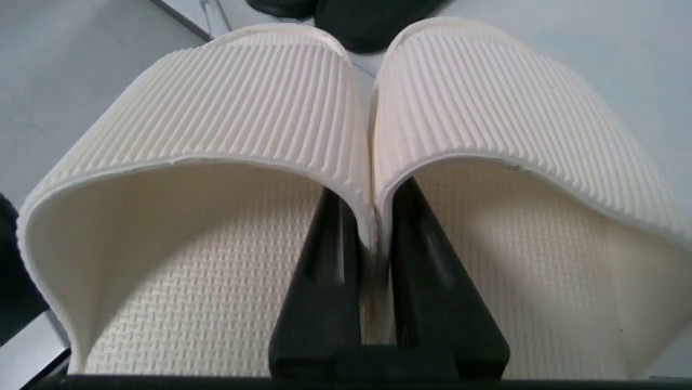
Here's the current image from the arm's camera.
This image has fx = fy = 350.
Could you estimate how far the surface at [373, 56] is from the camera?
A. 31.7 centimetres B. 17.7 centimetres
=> A
